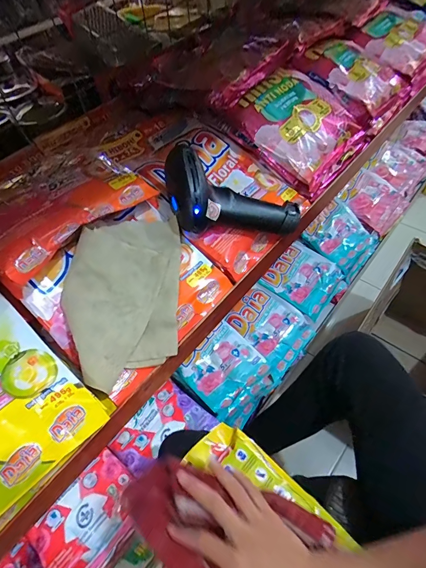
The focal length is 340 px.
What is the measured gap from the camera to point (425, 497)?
1.735ft

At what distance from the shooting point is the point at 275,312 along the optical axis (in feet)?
2.532

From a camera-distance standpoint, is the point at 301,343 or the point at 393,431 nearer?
the point at 393,431

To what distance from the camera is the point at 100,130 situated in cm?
56.3

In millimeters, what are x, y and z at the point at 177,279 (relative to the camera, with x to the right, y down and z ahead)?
(-39, -5, 372)

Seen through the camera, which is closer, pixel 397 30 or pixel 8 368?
pixel 8 368

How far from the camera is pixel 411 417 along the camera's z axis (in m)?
0.581

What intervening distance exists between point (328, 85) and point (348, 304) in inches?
38.83

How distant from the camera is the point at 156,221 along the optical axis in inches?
15.49

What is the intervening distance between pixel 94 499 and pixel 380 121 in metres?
0.775

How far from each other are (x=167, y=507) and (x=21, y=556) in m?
0.309

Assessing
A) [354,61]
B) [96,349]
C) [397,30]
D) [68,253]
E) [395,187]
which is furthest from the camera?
[395,187]

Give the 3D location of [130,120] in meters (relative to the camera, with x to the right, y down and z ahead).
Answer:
(-0.141, -0.279, 0.579)

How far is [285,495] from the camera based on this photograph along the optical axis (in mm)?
414

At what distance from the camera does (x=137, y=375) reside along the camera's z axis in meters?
0.334

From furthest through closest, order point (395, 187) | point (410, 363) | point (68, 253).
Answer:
point (410, 363)
point (395, 187)
point (68, 253)

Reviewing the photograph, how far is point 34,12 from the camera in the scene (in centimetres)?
137.9

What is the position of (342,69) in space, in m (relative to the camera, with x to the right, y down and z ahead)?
(0.207, -0.343, 0.543)

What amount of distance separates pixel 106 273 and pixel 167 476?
253mm

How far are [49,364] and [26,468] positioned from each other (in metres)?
0.080

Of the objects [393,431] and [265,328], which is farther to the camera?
[265,328]

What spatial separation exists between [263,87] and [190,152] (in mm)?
207

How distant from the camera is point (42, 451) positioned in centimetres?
26.7
